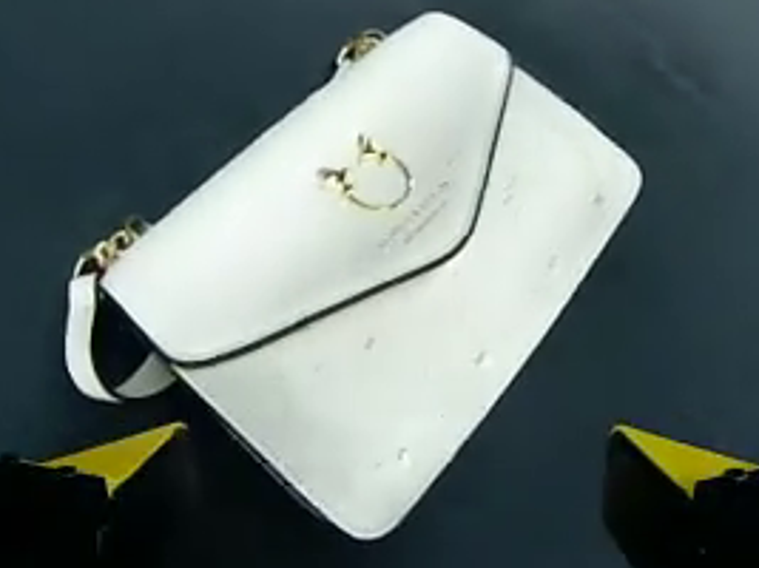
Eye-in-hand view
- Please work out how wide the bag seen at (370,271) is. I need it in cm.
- 13.3 cm
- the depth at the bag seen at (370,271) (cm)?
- 21.4 cm
